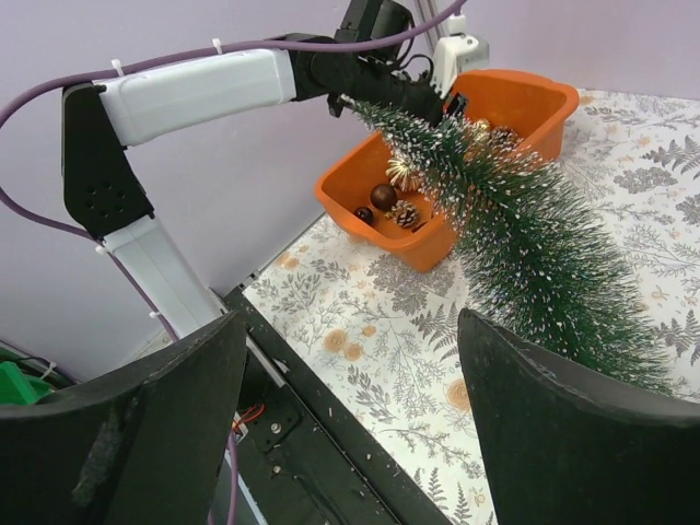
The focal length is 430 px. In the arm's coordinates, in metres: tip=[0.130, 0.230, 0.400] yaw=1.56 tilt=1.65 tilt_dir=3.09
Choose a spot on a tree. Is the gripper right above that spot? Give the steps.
Tree: pixel (535, 253)
Going straight down, the gripper lands: below the image
Error right in the image ≈ 0.075 m
Error up in the image ≈ 0.094 m
Image right, in the arm's axes = (cos(yaw), sin(yaw)) = (cos(1.56), sin(1.56)) = (0.011, 1.000)
Image up, in the arm's axes = (-sin(yaw), cos(yaw)) = (-1.000, 0.011)
Move = error right × image right + error up × image up = 0.075 × (0.011, 1.000) + 0.094 × (-1.000, 0.011) = (-0.093, 0.076) m
Goal = tip + move = (0.130, 0.230) + (-0.093, 0.076) = (0.037, 0.306) m
Length of the move = √((-0.093)² + 0.076²) = 0.120 m
Lined up (within 0.02 m)? 0.120 ≥ 0.02, so no
